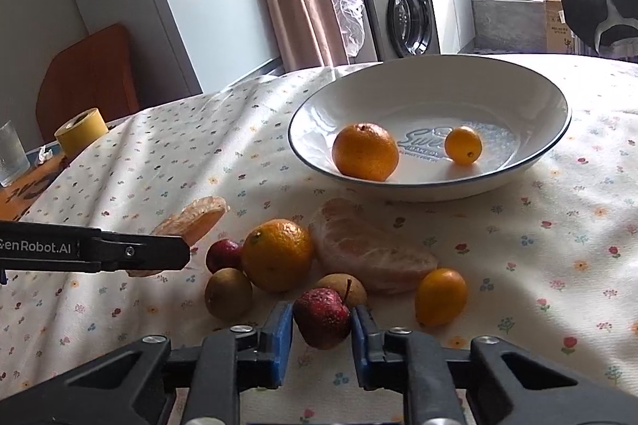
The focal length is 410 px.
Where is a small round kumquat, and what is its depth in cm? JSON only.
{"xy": [463, 145], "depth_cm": 25.0}
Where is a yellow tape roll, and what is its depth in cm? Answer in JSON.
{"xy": [82, 131], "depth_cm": 49.8}
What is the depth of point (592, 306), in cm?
15.5
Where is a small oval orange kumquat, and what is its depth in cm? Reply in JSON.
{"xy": [441, 297], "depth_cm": 17.1}
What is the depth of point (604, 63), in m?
0.358
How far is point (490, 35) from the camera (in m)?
2.382
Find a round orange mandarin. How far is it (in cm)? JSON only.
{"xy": [277, 255], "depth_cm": 20.4}
